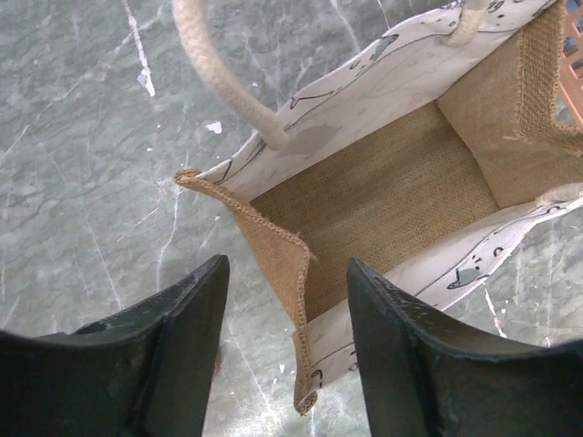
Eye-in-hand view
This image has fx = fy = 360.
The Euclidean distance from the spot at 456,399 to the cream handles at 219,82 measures 114 millimetres.
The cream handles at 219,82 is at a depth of 123 millimetres.
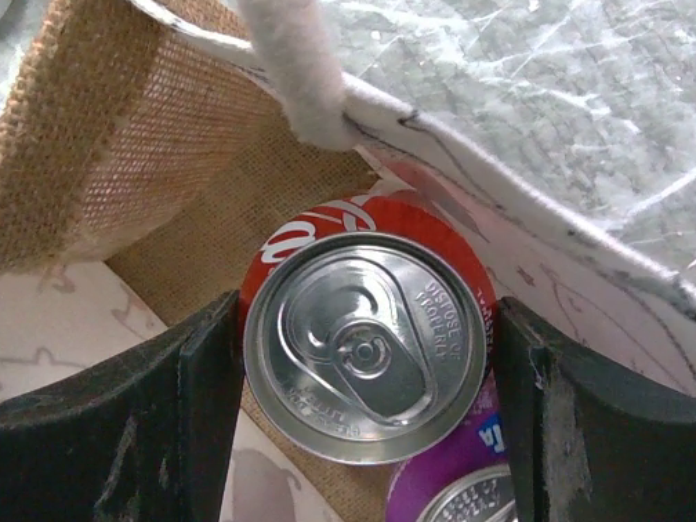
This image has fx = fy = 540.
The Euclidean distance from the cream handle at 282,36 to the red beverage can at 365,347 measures 69 millimetres.
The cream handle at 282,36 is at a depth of 76 millimetres.
